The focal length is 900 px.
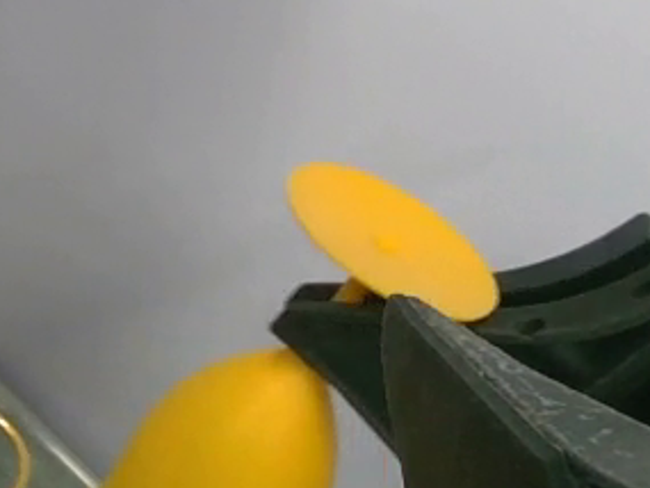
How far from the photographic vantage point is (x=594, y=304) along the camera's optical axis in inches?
10.65

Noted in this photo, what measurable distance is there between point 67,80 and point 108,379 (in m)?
0.284

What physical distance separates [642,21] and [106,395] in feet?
1.833

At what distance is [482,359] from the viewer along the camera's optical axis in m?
0.116

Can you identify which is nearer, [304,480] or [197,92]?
[304,480]

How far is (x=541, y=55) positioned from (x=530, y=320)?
0.421m

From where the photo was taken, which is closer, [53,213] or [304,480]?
[304,480]

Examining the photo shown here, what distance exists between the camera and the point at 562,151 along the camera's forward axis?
0.668 m

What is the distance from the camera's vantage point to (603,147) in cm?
66.1

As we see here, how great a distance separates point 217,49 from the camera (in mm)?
729

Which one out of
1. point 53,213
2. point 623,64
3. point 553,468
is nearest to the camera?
point 553,468

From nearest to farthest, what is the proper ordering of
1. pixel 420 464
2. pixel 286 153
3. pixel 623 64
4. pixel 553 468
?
1. pixel 553 468
2. pixel 420 464
3. pixel 623 64
4. pixel 286 153

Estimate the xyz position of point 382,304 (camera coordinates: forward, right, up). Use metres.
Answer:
(0.292, 0.017, -0.019)

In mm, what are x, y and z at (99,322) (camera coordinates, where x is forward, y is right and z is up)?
(829, -214, -75)

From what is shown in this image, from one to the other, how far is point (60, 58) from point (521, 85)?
1.308 feet

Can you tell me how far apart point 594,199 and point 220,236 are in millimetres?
298

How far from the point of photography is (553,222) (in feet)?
2.246

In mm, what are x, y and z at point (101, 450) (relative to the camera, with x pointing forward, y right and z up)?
(862, -219, -202)

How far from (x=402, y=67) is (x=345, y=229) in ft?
1.419

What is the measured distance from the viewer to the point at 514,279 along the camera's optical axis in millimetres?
301

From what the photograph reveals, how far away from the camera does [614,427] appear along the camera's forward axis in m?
0.095

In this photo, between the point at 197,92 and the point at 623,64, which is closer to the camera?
the point at 623,64

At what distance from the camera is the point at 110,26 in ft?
2.481
